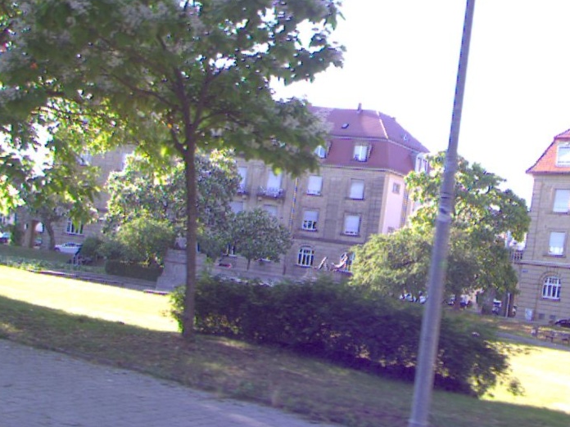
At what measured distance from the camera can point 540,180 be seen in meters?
77.7

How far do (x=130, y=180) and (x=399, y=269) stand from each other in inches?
1576

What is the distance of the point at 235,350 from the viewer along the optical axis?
10.9 metres

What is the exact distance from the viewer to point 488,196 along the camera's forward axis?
203 feet

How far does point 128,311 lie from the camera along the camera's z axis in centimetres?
3126

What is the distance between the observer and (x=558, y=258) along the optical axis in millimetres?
74983

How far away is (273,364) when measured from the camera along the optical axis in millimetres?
10087

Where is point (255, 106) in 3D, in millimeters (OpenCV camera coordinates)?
(-402, -1522, 12424)

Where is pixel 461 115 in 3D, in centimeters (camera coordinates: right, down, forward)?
(159, -85, 720)

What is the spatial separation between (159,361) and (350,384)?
7.63 ft

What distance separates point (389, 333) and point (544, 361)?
2486 centimetres

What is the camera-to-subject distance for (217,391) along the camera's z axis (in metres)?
8.73

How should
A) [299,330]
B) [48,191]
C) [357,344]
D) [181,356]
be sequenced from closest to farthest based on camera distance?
[181,356]
[357,344]
[299,330]
[48,191]

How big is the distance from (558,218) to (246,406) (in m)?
72.7

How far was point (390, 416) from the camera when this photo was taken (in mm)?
7678

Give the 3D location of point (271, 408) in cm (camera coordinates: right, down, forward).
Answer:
(-13, 189, 809)

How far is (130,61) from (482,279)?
51.7 meters

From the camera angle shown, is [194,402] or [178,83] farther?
[178,83]

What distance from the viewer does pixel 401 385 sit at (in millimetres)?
9774

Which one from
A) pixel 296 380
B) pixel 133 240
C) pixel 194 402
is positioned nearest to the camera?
pixel 194 402

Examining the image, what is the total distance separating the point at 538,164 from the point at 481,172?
1987 centimetres

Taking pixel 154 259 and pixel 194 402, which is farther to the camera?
pixel 154 259

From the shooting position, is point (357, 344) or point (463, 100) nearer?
point (463, 100)
